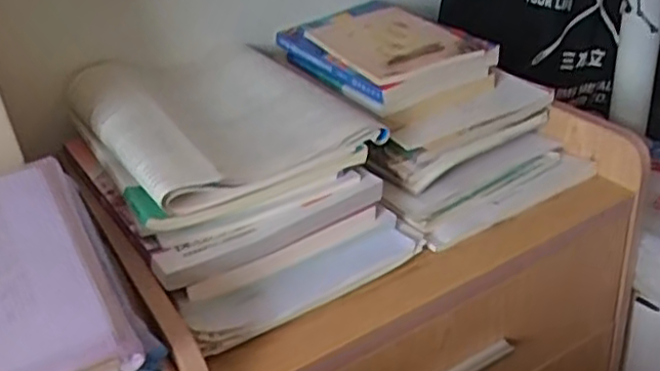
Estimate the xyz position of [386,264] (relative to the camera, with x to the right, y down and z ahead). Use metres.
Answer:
(0.051, 0.071, 0.621)

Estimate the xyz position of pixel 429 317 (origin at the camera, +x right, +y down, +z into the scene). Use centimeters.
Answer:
(8.7, 11.4, 60.3)

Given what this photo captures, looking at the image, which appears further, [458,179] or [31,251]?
[458,179]

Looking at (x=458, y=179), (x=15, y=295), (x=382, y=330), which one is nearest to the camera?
(x=15, y=295)

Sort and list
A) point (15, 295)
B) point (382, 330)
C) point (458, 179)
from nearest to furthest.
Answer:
point (15, 295)
point (382, 330)
point (458, 179)

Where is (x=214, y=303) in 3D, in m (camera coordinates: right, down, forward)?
(-0.094, 0.097, 0.567)

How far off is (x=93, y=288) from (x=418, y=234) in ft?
0.980

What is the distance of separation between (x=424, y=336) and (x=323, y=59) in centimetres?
31.7

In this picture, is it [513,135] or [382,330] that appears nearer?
[382,330]

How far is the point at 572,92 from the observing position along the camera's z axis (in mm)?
868

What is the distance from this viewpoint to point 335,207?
2.024 ft

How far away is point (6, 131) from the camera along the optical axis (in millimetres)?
585

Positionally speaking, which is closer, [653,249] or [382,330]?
[382,330]

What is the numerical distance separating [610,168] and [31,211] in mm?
520

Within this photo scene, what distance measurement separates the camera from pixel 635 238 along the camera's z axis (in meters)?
0.716

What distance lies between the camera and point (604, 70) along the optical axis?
0.859m

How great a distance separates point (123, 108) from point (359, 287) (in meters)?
0.280

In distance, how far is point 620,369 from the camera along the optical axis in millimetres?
820

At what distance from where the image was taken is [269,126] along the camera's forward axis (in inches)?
26.77

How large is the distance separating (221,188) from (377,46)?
243mm

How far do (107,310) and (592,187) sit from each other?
47.6 cm

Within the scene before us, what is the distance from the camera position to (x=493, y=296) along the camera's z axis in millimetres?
626

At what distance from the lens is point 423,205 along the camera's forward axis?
66.4 centimetres
